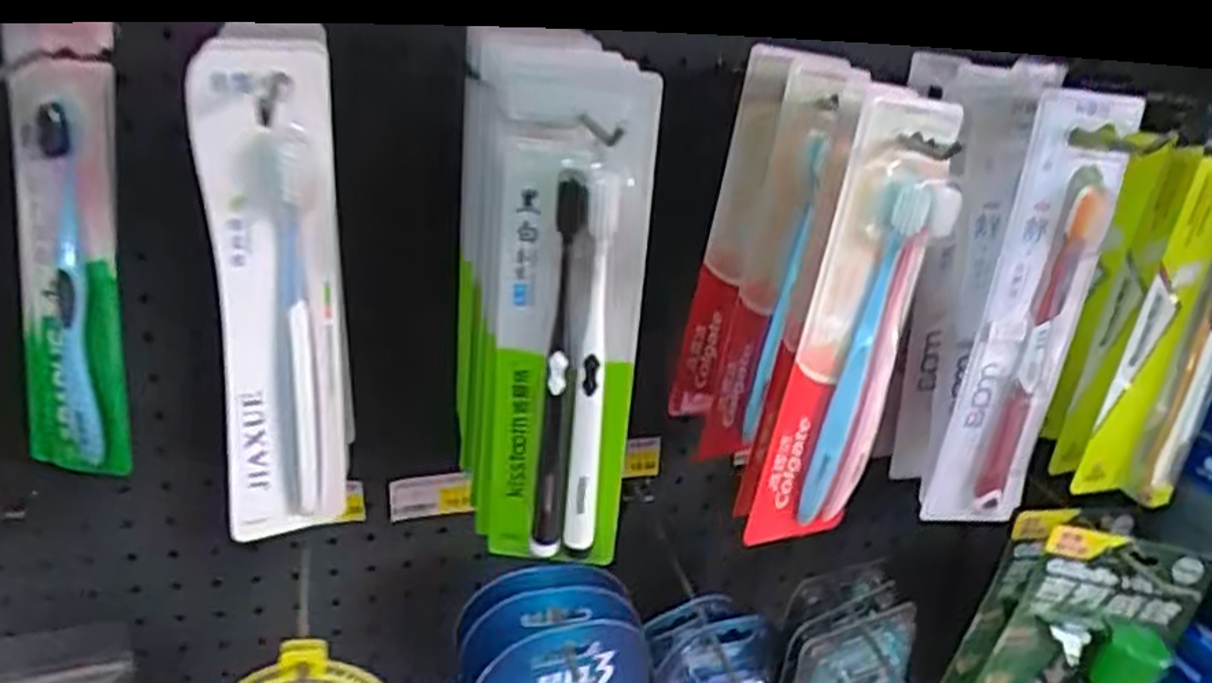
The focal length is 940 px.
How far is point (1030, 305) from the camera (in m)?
0.482
